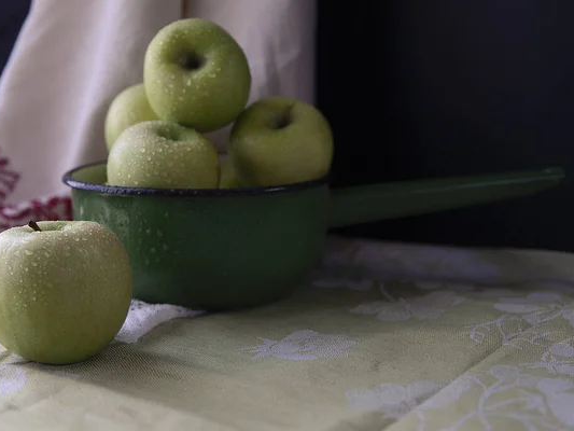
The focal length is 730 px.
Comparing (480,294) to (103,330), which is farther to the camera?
(480,294)

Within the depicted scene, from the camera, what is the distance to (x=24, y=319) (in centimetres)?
52

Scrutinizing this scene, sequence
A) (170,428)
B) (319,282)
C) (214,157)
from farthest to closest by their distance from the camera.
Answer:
1. (319,282)
2. (214,157)
3. (170,428)

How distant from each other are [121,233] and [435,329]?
0.29 meters

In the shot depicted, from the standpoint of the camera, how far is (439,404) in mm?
479

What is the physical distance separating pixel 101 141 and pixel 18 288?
1.28ft

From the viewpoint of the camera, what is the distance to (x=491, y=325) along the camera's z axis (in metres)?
0.63

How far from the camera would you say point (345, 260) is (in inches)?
33.1

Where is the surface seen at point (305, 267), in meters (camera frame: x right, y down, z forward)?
(0.02, 0.05, 0.72)

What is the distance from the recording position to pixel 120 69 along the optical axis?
2.83 ft

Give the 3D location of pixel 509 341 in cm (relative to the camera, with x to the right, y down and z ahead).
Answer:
(18, 10, 60)

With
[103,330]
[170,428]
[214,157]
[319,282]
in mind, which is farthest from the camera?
[319,282]

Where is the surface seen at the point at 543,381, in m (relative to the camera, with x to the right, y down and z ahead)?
(0.18, 0.12, 0.51)

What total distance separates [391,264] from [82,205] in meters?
0.34

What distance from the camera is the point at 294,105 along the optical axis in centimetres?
72

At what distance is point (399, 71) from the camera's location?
89 centimetres

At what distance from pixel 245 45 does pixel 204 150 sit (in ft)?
0.83

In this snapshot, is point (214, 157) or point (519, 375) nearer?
point (519, 375)

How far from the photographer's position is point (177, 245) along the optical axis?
652mm

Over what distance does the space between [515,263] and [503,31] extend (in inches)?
10.4

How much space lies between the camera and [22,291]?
52cm

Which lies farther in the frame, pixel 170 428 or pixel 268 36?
pixel 268 36

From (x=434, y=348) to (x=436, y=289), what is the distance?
0.19 m
